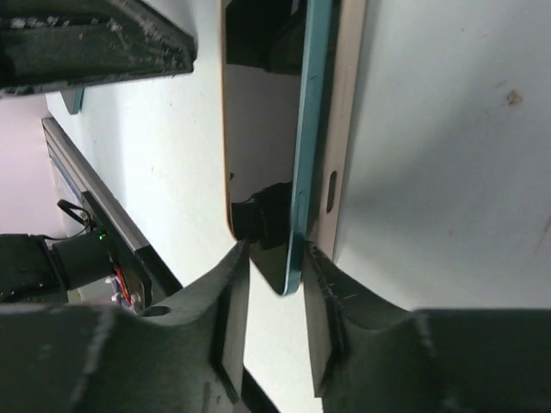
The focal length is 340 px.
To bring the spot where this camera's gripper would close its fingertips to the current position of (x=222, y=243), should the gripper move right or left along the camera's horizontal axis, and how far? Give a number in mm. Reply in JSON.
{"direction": "left", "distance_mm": 39}

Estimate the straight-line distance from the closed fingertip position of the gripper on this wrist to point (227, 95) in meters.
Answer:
0.08

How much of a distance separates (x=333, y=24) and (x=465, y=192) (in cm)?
7.2

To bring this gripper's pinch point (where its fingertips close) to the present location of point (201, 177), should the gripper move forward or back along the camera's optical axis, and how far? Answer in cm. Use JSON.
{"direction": "forward", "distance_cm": 8.2}

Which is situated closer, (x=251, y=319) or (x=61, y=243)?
(x=251, y=319)

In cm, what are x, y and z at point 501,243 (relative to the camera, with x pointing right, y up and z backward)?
(7.0, -1.1, -10.4)

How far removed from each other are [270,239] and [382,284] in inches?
2.14

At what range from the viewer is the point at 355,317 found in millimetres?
68

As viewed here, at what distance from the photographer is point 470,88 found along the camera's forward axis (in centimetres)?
9.9

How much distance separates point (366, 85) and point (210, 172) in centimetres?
12.7

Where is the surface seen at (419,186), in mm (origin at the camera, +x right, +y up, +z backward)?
(50, 8, -119)

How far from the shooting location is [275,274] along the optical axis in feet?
0.53

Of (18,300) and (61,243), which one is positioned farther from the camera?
(61,243)

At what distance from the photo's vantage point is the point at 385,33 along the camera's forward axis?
0.11 meters

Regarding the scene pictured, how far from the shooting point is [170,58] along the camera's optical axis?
148 millimetres

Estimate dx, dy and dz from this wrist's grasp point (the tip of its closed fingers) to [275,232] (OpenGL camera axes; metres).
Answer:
(-0.001, 0.006, -0.008)

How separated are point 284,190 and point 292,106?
3.6cm

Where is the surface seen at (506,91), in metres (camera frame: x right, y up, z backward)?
(0.063, 0.033, -0.093)

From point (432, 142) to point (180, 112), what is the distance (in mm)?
172

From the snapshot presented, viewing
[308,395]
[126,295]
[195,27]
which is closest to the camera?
[195,27]

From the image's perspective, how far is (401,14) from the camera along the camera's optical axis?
107 millimetres

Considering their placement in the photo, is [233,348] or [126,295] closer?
[233,348]

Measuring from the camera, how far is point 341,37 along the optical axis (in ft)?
0.38

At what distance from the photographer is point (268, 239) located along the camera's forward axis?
16.4 centimetres

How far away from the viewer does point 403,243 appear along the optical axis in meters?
0.13

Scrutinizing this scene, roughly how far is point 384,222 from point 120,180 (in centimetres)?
31.4

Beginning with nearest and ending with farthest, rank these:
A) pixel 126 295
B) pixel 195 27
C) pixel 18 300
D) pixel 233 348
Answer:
pixel 233 348
pixel 195 27
pixel 18 300
pixel 126 295
